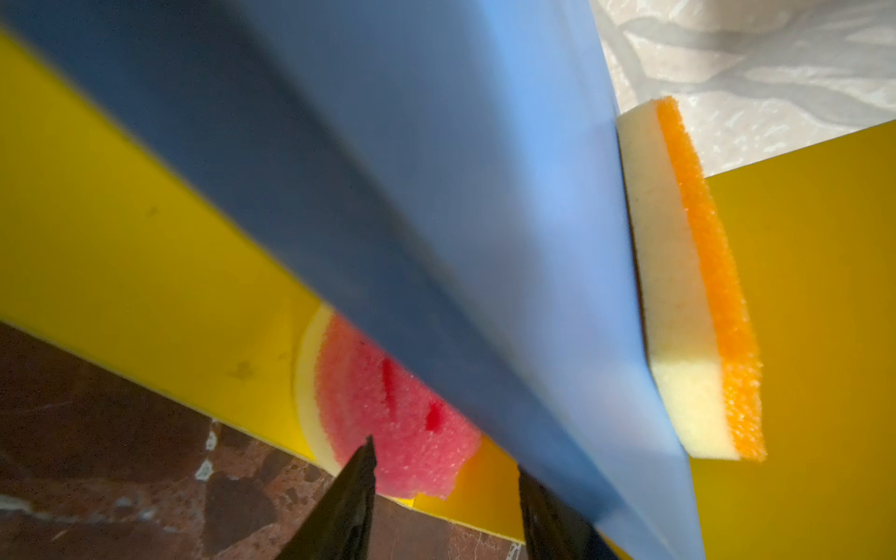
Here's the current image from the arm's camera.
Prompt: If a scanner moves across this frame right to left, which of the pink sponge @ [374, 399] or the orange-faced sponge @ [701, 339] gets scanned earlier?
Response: the orange-faced sponge

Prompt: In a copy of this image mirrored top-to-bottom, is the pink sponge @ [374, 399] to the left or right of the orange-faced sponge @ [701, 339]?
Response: left

